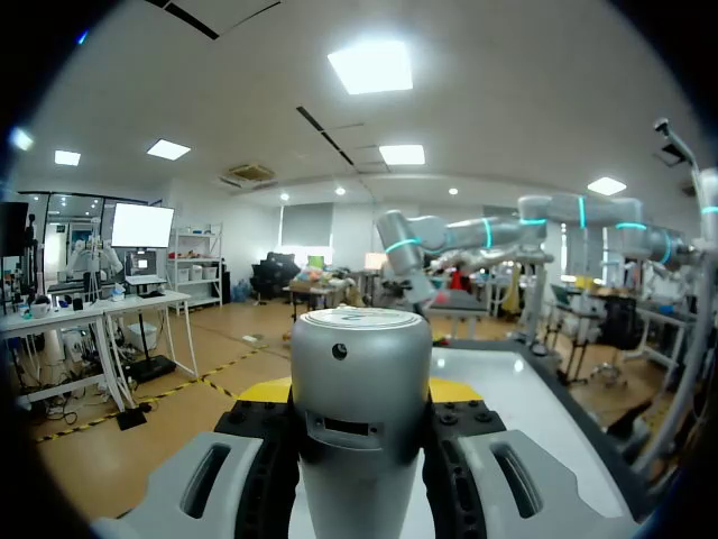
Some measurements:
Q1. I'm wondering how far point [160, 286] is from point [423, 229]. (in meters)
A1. 2.06 m.

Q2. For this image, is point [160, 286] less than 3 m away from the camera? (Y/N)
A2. Y.

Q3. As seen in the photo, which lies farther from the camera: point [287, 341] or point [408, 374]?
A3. Point [287, 341].

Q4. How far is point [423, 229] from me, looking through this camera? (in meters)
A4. 0.72 m.

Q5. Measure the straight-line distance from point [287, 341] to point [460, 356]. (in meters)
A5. 2.55 m.

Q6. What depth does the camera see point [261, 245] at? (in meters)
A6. 5.71 m.

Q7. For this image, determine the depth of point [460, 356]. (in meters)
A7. 0.69 m.

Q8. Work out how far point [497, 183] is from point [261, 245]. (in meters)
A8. 5.52 m.

